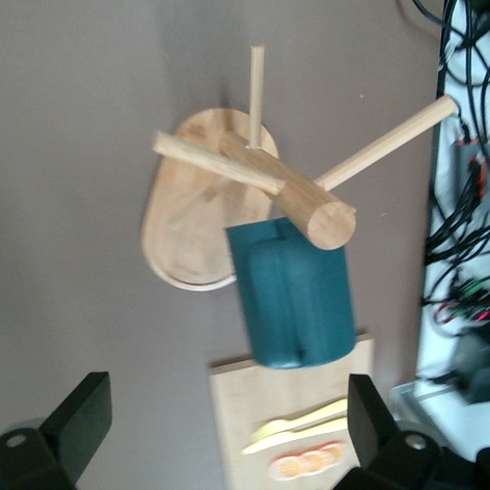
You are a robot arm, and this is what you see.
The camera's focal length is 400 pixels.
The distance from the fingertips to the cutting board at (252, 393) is 17.3 in.
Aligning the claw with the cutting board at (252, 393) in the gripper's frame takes 0.3 in right and 7.4 in down.
